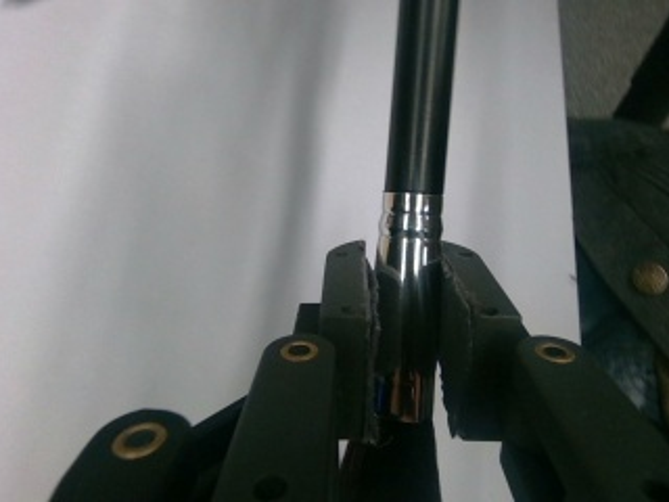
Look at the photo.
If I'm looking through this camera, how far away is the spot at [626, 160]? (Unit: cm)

27.1 centimeters.

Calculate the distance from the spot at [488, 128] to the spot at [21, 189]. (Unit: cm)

19.3 centimeters.

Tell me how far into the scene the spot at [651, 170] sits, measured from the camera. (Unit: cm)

26.5 centimeters.

